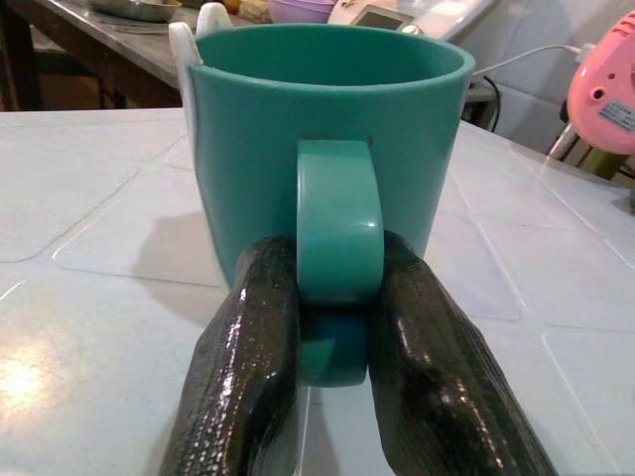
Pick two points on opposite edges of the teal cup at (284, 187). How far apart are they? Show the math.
True size ≈ 7.5 cm
Opposite edges: (195, 164), (430, 226)
Apparent size = √((430 − 195)² + (226 − 164)²) = 243 px
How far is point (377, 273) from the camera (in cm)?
7.0
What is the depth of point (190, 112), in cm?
10.5
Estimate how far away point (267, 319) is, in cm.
6.3
